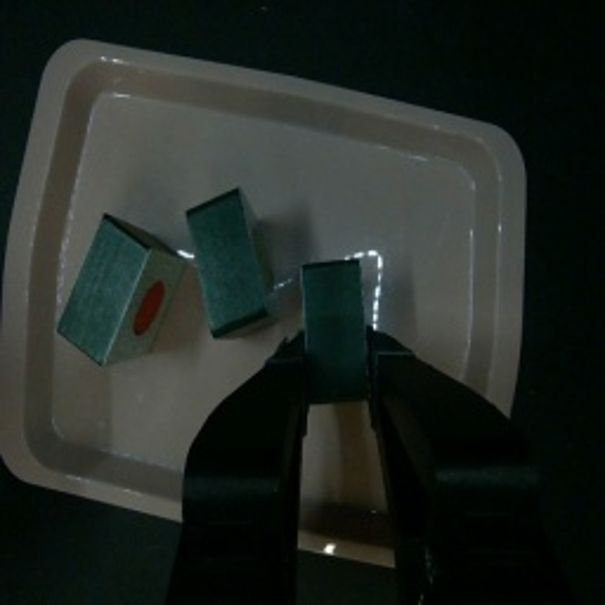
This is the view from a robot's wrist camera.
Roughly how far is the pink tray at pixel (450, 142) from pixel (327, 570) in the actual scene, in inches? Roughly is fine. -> Straight line: 6 inches.
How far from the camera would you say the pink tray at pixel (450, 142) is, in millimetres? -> About 165 millimetres from the camera.
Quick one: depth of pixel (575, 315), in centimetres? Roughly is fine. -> Close to 17 centimetres.
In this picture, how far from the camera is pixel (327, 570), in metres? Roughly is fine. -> That's 0.17 metres.
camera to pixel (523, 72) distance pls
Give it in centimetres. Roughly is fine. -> That's 17 centimetres.
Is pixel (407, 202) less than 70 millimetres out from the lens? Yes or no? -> No.
